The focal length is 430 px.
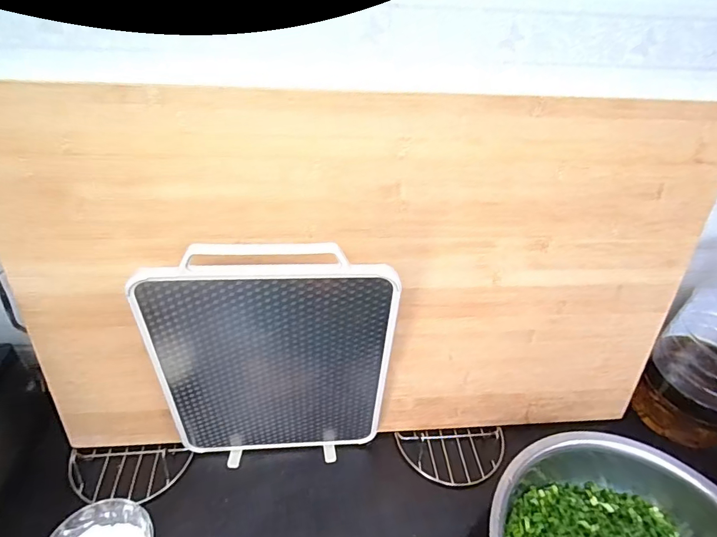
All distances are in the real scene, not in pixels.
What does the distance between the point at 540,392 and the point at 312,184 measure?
1.612 feet

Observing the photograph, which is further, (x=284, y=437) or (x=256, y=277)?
(x=284, y=437)

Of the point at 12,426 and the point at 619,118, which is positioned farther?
the point at 12,426

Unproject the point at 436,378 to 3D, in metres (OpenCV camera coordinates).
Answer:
(0.117, 0.167, 0.647)

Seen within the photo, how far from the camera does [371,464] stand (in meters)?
0.652

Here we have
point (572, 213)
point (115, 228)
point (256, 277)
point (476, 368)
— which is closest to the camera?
point (256, 277)

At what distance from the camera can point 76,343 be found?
554mm

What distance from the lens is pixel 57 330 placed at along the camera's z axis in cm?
54.0

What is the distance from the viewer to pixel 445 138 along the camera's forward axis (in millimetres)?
473

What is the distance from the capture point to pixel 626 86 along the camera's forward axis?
19.43 inches

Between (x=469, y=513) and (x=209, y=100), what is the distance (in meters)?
0.622

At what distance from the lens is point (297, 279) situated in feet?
1.467

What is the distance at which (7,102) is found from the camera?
410 millimetres

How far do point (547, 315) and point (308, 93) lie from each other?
0.440m

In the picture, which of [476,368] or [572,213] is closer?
[572,213]

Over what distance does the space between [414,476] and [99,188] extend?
22.38 inches

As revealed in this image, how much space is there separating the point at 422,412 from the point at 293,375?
0.242 m

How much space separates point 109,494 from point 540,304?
65.8 centimetres

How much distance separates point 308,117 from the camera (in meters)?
0.448

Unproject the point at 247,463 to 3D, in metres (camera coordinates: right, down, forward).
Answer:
(-0.168, 0.295, 0.644)

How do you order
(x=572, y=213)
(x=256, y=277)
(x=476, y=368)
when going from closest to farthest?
(x=256, y=277) → (x=572, y=213) → (x=476, y=368)

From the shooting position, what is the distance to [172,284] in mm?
436

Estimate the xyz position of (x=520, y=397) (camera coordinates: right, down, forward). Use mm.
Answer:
(255, 204, 678)
